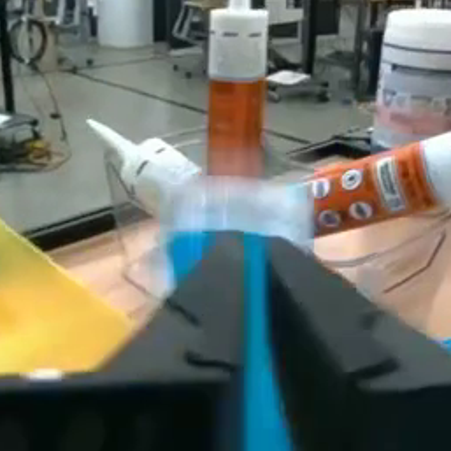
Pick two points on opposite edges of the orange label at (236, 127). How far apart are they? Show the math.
Real size: about 4.7 cm
Endpoints: (207, 127), (262, 128)
Apparent size = sqrt((262 - 207)^2 + (128 - 127)^2) = 55 px
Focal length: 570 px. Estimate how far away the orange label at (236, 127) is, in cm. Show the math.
Depth = focal length * real size / apparent size = 570 * 4.7 / 55 = 48.7 cm
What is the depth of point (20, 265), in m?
0.42
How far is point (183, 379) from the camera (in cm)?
3.7
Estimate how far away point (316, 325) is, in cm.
7.3
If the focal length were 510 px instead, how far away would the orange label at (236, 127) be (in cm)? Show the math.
Depth = focal length * real size / apparent size = 510 * 4.7 / 55 = 43.6 cm
